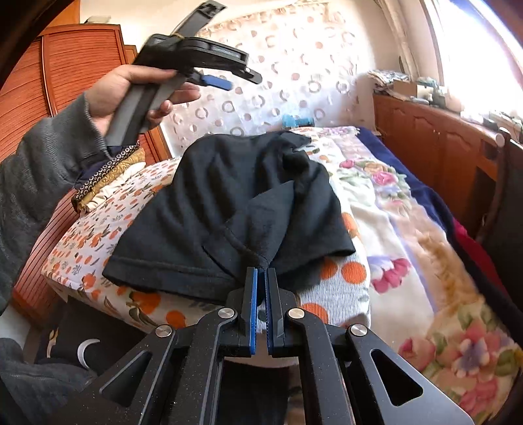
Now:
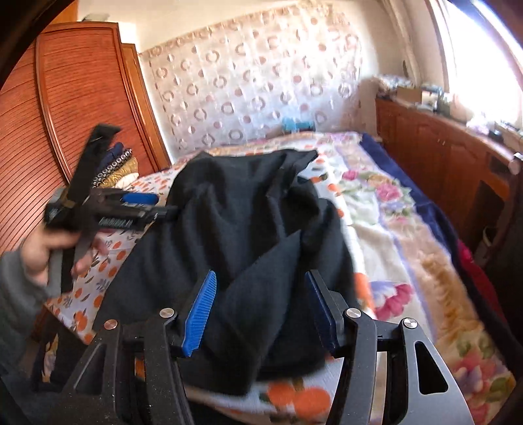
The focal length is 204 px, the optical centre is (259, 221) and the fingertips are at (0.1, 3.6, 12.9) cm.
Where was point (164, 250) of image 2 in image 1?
[179, 202]
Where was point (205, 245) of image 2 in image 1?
[214, 196]
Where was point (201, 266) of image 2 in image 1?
[210, 211]
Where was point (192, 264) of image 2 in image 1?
[201, 211]
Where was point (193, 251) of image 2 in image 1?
[203, 202]
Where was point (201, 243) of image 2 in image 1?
[210, 195]
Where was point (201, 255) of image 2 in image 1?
[210, 204]
